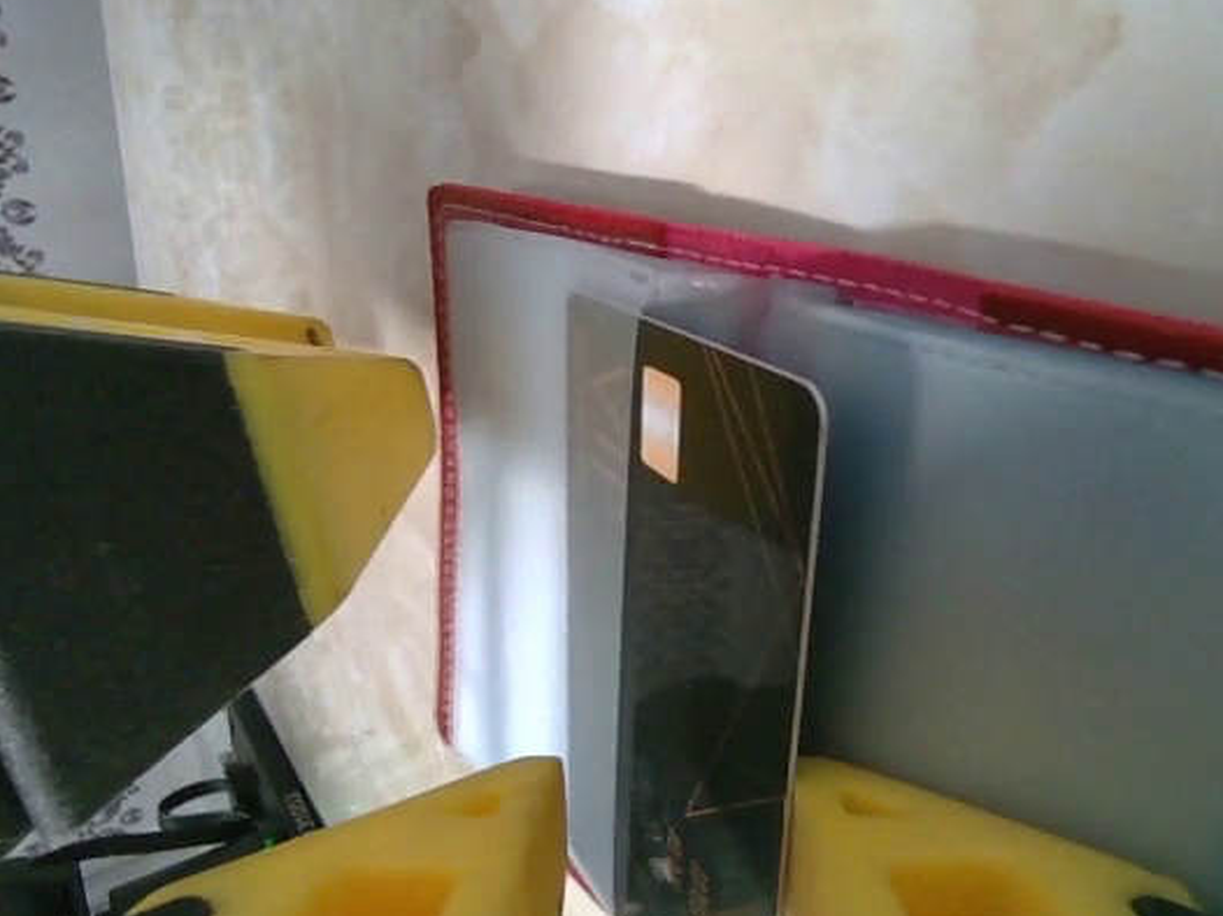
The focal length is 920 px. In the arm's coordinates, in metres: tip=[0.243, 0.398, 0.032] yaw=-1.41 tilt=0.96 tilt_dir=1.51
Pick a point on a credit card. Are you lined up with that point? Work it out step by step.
Credit card: pixel (703, 563)
Where the gripper would land if it went straight down: (712, 784)
Error right in the picture: about -0.004 m
Error up in the picture: about 0.023 m
Picture right, in the arm's axes = (cos(yaw), sin(yaw)) = (cos(-1.41), sin(-1.41)) = (0.160, -0.987)
Picture up, in the arm's axes = (-sin(yaw), cos(yaw)) = (0.987, 0.160)
Move = error right * picture right + error up * picture up = -0.004 * (0.160, -0.987) + 0.023 * (0.987, 0.160) = (0.022, 0.008) m
New position = tip + move = (0.243, 0.398) + (0.022, 0.008) = (0.265, 0.406) m
Distance to move = sqrt(0.022^2 + 0.008^2) = 0.023 m
Lined up (within 0.02 m)? 0.023 >= 0.02, so no
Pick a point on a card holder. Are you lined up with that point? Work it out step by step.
Card holder: pixel (1133, 587)
Where the gripper would land if it went straight down: (712, 784)
Error right in the picture: about 0.036 m
Error up in the picture: about 0.032 m
Picture right, in the arm's axes = (cos(yaw), sin(yaw)) = (cos(-1.41), sin(-1.41)) = (0.160, -0.987)
Picture up, in the arm's axes = (-sin(yaw), cos(yaw)) = (0.987, 0.160)
Move = error right * picture right + error up * picture up = 0.036 * (0.160, -0.987) + 0.032 * (0.987, 0.160) = (0.037, -0.030) m
New position = tip + move = (0.243, 0.398) + (0.037, -0.030) = (0.280, 0.368) m
Distance to move = sqrt(0.037^2 + (-0.030)^2) = 0.048 m
Lined up (within 0.02 m)? 0.048 >= 0.02, so no
